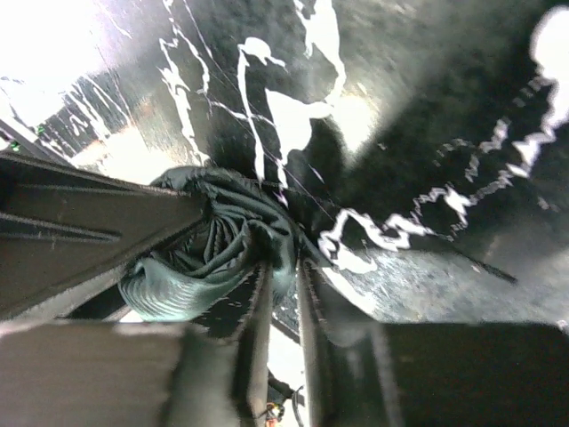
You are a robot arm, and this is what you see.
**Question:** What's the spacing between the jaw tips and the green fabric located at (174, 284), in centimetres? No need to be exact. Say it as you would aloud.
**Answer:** Five centimetres.

